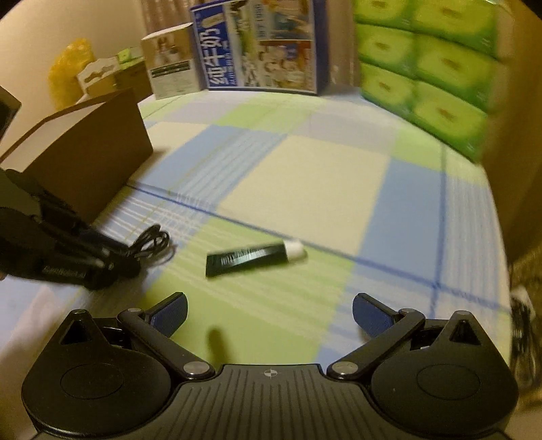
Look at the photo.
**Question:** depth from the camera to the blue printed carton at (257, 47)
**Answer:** around 409 millimeters

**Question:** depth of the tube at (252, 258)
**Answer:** around 207 millimeters

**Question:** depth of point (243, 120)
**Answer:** around 396 millimeters

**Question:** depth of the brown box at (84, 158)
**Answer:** around 237 millimeters

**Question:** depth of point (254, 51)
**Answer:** around 418 millimeters

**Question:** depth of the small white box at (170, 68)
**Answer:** around 491 millimeters

